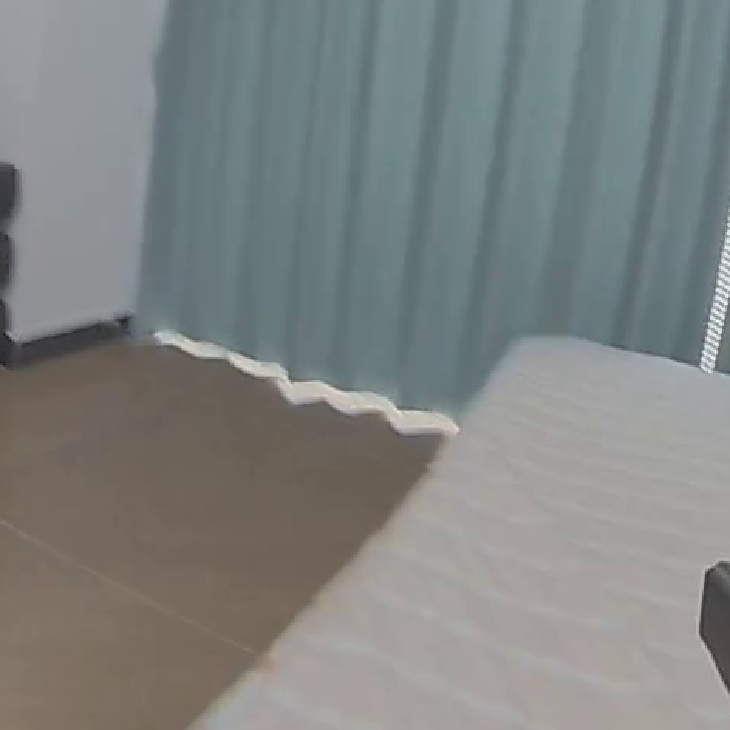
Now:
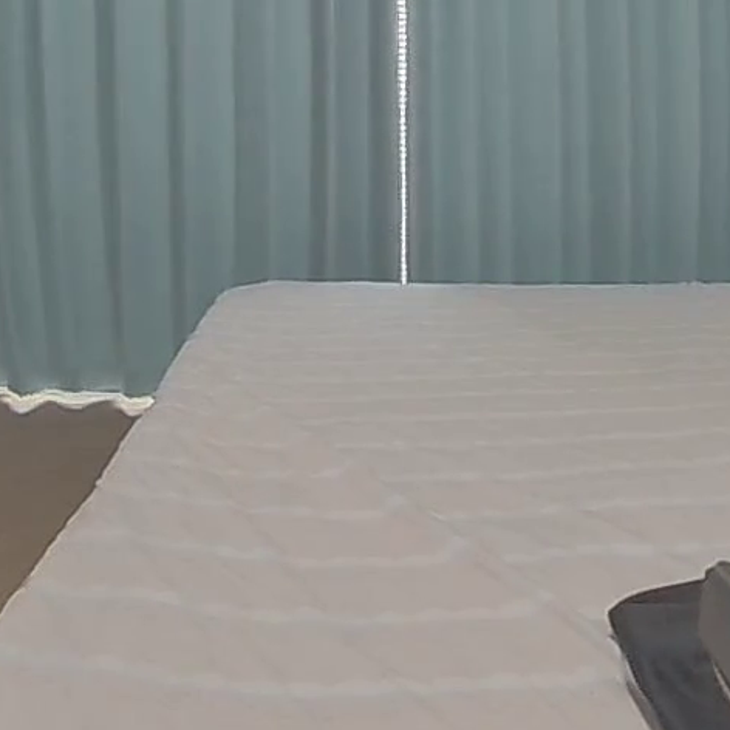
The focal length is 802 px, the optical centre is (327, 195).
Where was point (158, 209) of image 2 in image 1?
[470, 230]
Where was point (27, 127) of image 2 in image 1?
[353, 124]
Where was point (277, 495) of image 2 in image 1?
[535, 638]
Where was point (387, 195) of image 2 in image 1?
[709, 264]
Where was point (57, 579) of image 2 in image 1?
[296, 689]
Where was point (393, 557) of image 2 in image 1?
out of view
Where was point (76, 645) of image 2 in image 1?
out of view
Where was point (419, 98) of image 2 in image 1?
out of view
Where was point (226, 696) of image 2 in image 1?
out of view
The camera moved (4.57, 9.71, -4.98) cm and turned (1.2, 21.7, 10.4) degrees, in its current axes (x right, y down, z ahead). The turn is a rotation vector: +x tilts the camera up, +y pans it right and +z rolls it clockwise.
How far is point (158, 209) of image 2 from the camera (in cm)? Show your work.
Match in image 1: (470, 230)
Lens distortion: small
With the camera's turn undone = (470, 230) rotated by (-1.2, -21.7, -10.4) degrees = (170, 248)
Shift in y = 248 - 209 = 39 px
Pixels from centre = 248 - 195 = 53 px
Depth = (focal length · move down - pixels from centre · move ahead) / shift = (802 · 9.71 - 53 · (-4.98)) / 39 = (7787.42 - (-263.94)) / 39 = 8051.36 / 39 = 206.4 cm
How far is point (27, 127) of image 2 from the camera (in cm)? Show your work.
Match in image 1: (353, 124)
Lens distortion: too large to triangulate
Depth by eye ≈ 207.9 cm
